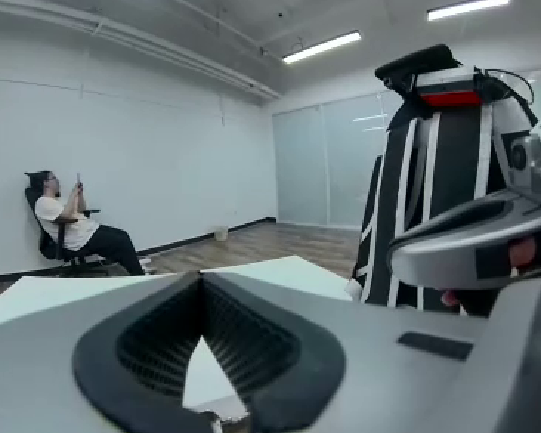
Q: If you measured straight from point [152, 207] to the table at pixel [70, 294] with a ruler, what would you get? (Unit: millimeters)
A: Looks like 2369 mm.
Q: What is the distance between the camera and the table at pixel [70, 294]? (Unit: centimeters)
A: Roughly 41.4 cm.
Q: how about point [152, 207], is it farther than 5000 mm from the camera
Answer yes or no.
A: No
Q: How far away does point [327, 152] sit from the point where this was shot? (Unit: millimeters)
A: 4017 mm, roughly.
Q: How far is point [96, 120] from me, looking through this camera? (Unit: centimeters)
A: It's roughly 174.4 cm from the lens.
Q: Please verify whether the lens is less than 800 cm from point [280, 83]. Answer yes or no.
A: Yes
